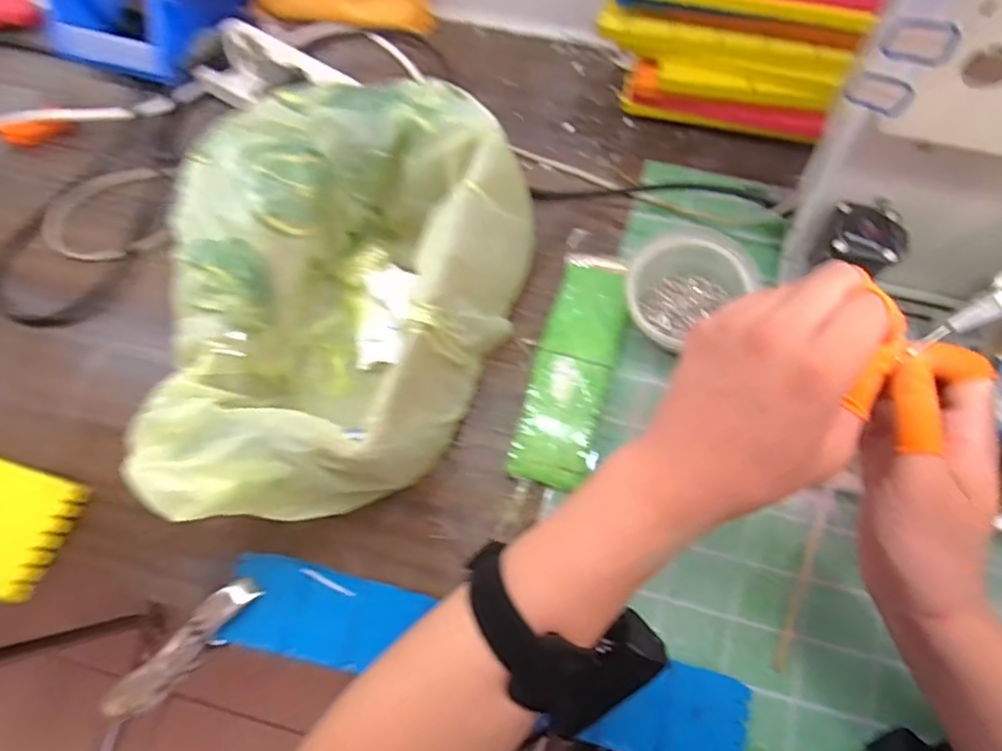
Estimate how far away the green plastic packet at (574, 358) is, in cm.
44.5
